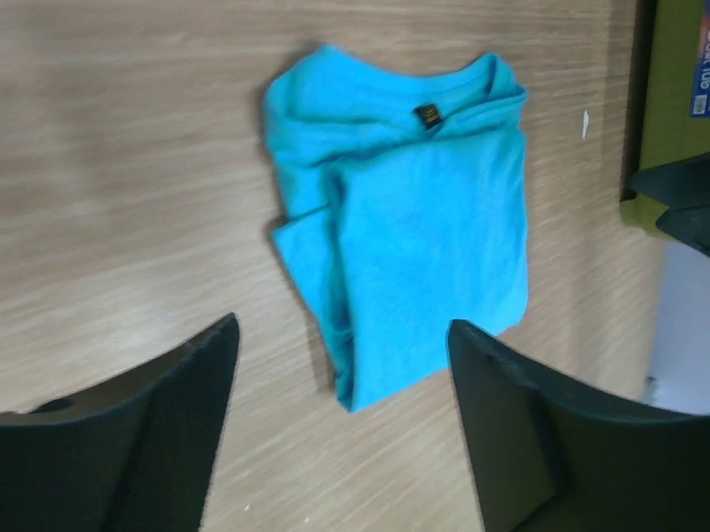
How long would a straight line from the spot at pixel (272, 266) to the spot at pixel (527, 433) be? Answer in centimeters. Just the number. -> 20.3
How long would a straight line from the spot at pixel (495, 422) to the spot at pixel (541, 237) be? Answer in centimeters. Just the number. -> 39.6
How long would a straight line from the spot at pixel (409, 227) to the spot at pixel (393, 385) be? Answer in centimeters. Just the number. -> 10.9
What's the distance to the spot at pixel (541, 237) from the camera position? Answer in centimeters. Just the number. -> 45.6
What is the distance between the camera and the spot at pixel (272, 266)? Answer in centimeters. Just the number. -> 26.5
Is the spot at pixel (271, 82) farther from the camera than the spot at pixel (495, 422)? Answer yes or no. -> yes
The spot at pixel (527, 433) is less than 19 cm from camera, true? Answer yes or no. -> yes
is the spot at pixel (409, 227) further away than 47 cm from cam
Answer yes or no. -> no
